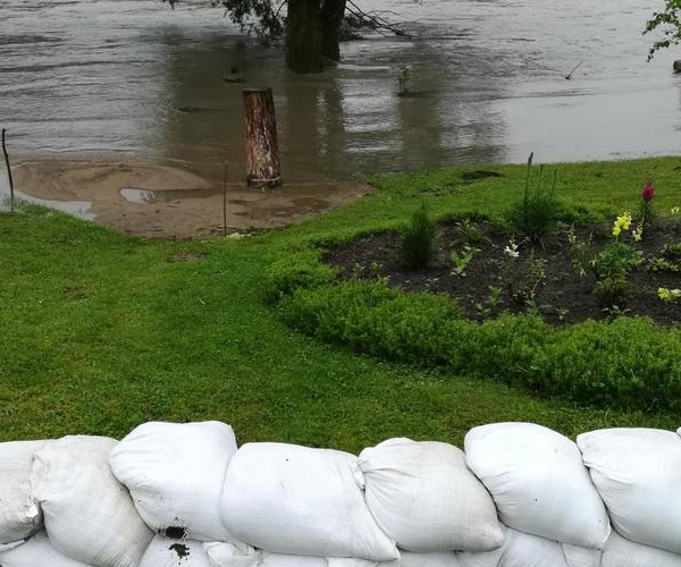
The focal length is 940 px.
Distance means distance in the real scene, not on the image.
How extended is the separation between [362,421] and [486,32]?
1125 inches

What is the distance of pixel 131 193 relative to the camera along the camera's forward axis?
11815mm

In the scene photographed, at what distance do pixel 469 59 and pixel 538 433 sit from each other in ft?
76.5

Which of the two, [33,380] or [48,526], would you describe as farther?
[33,380]

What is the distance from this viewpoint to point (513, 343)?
5.50 meters

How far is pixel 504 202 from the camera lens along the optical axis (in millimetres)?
9599

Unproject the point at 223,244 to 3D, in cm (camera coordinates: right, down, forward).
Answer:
(-113, -38, 901)

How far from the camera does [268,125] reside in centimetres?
1192

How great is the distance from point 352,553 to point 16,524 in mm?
1275

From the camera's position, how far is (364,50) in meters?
27.6

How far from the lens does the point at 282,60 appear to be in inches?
990

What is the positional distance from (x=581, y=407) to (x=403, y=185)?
7229 millimetres

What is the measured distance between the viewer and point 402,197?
1120 cm

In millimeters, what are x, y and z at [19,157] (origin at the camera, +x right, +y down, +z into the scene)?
(-4976, -1969, 14249)

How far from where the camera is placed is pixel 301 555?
11.9 ft

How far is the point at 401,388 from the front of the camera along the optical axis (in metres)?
5.33

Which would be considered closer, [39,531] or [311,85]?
[39,531]

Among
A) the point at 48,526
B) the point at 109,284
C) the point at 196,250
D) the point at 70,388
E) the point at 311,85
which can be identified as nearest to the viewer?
the point at 48,526

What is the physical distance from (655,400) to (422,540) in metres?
2.12

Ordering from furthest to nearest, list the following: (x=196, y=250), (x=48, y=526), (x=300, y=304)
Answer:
(x=196, y=250) → (x=300, y=304) → (x=48, y=526)

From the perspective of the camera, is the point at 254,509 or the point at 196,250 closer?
the point at 254,509

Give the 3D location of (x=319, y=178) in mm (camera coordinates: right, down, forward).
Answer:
(-300, -1469, 13195)

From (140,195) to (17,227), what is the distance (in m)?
2.25
